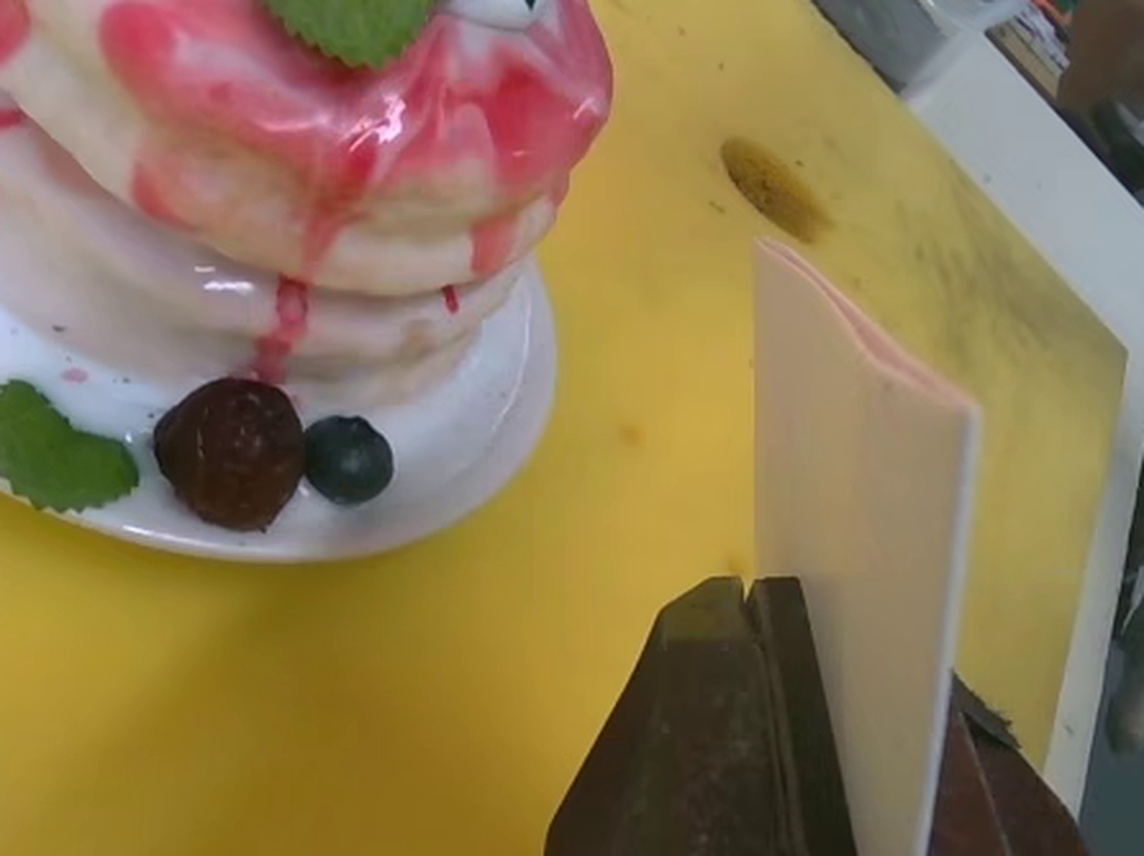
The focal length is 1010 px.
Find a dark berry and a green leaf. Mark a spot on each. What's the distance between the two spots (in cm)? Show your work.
Dark berry: pixel (347, 452), depth ~ 13.6 cm
Green leaf: pixel (52, 462), depth ~ 11.8 cm
Difference across the image ~ 2.9 cm
Depth difference = 13.6 - 11.8 = 1.8 cm
Total distance = sqrt(difference across the image**2 + depth difference**2) = sqrt(2.9**2 + 1.8**2) = 3.4 cm
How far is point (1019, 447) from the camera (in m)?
0.322
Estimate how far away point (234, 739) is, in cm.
13.5
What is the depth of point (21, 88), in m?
0.106
